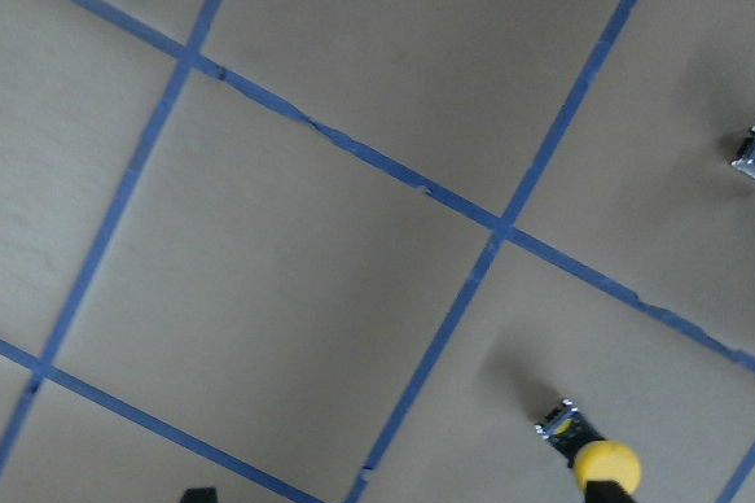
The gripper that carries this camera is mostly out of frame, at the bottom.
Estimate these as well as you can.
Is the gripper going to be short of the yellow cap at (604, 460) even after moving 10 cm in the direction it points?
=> Yep.
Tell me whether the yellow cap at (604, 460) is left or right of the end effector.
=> Right for the yellow cap at (604, 460).
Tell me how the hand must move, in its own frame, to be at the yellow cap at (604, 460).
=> The gripper should go 13.6 cm right, 6.7 cm down and 19.0 cm forward.
